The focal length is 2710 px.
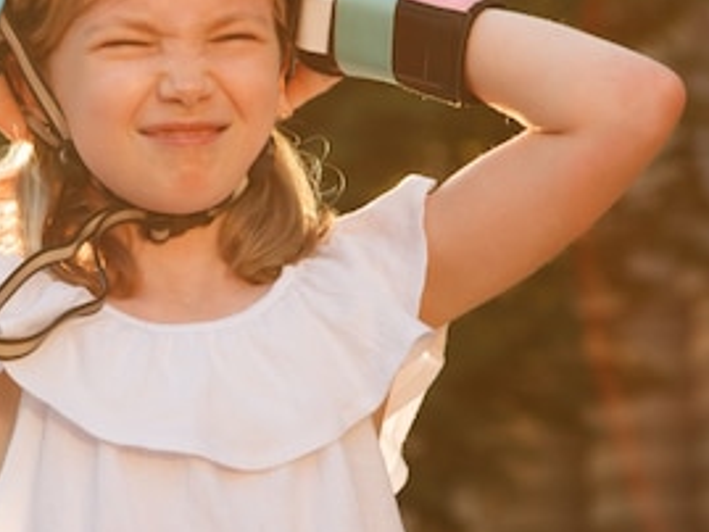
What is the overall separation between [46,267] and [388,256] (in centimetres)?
41

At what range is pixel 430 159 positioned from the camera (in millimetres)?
18972

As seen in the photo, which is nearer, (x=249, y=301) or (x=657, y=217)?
(x=249, y=301)

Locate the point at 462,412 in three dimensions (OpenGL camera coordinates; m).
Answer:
(0.77, -1.04, -19.51)

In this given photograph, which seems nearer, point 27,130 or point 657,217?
point 27,130

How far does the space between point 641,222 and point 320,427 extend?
19.5 metres

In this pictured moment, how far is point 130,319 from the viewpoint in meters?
3.10

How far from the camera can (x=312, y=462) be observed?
3011 mm

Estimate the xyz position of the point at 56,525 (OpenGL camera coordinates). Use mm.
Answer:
(-326, -285, -2967)

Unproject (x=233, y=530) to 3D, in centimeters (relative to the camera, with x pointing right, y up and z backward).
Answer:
(-13, -29, -293)

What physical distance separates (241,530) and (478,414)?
1689 cm

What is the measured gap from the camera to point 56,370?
120 inches

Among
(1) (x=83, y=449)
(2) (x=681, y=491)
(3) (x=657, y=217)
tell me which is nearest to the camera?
(1) (x=83, y=449)

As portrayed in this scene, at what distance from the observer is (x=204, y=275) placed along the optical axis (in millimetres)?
3186

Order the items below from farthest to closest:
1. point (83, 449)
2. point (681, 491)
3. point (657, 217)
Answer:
1. point (681, 491)
2. point (657, 217)
3. point (83, 449)

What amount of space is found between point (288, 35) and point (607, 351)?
1906 cm

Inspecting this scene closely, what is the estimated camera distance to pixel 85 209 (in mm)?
3225

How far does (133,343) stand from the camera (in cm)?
307

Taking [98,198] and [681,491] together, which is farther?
[681,491]

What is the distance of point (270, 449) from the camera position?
9.75ft

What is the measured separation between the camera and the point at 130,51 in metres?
3.04

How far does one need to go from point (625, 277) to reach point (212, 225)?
18.8 m

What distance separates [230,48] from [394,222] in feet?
1.05
